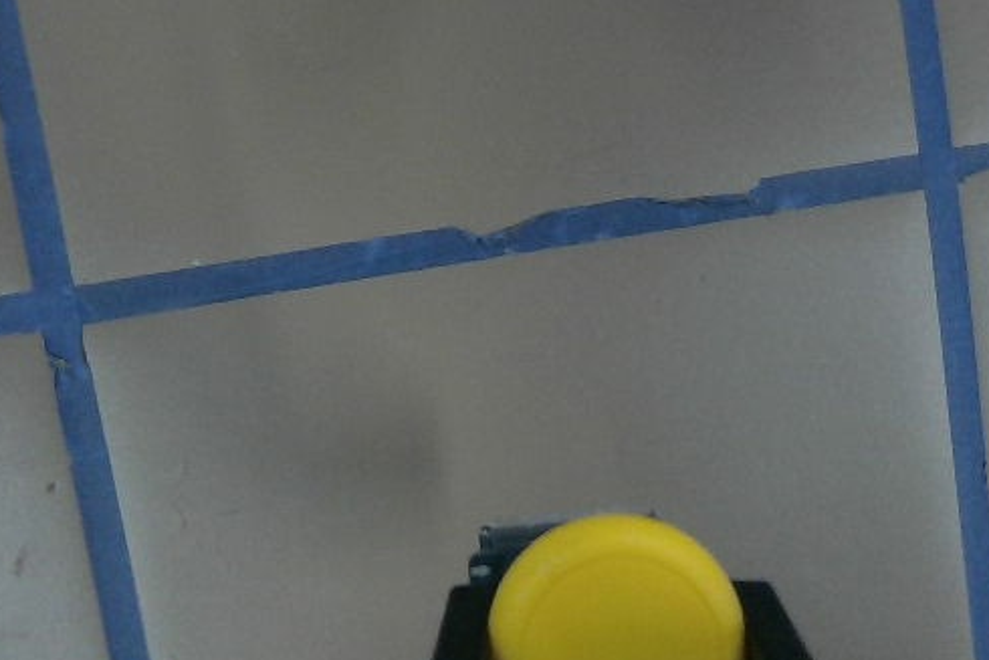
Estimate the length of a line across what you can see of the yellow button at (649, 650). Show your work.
Physical size ≈ 3.8 cm
Endpoints: (491, 650), (743, 650)
Size in the image = 743 - 491 = 252 px
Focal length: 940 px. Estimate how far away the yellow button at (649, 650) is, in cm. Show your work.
Depth = focal length * physical size / size in the image = 940 * 3.8 / 252 = 14.2 cm
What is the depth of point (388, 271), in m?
0.25
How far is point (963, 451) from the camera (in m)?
0.27
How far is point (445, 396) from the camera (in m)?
0.25
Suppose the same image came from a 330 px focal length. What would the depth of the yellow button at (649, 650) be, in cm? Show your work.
Depth = focal length * physical size / size in the image = 330 * 3.8 / 252 = 5.0 cm
